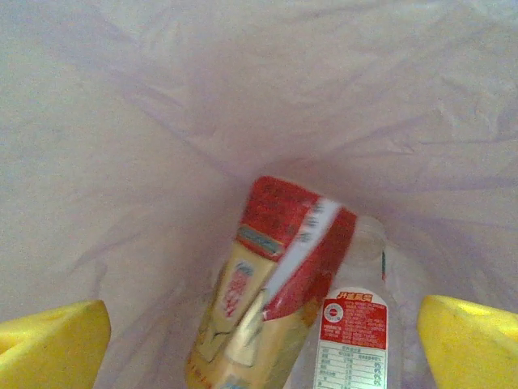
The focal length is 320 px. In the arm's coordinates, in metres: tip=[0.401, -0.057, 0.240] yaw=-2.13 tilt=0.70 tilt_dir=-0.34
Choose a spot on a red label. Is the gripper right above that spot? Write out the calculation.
Red label: at (267, 308)
Spot straight below the gripper: (292, 293)
Offset right in the picture ≈ -0.015 m
Offset up in the picture ≈ -0.008 m
Picture right, in the arm's axes = (cos(yaw), sin(yaw)) = (cos(-2.13), sin(-2.13)) = (-0.531, -0.848)
Picture up, in the arm's axes = (-sin(yaw), cos(yaw)) = (0.848, -0.531)
Move = offset right * picture right + offset up * picture up = -0.015 * (-0.531, -0.848) + (-0.008) * (0.848, -0.531) = (0.001, 0.017) m
Goal = tip + move = (0.401, -0.057) + (0.001, 0.017) = (0.402, -0.040) m
Length of the move = sqrt(0.001^2 + 0.017^2) = 0.017 m
Lined up (within 0.02 m)? 0.017 < 0.02, so yes
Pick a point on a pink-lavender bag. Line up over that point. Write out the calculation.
Pink-lavender bag: at (243, 97)
Spot straight below the gripper: (292, 293)
Offset right in the picture ≈ -0.010 m
Offset up in the picture ≈ 0.082 m
Picture right, in the arm's axes = (cos(yaw), sin(yaw)) = (cos(-2.13), sin(-2.13)) = (-0.531, -0.848)
Picture up, in the arm's axes = (-sin(yaw), cos(yaw)) = (0.848, -0.531)
Move = offset right * picture right + offset up * picture up = -0.010 * (-0.531, -0.848) + 0.082 * (0.848, -0.531) = (0.075, -0.035) m
Goal = tip + move = (0.401, -0.057) + (0.075, -0.035) = (0.476, -0.092) m
Length of the move = sqrt(0.075^2 + (-0.035)^2) = 0.083 m
Already lined up (within 0.02 m)? 0.083 >= 0.02, so no
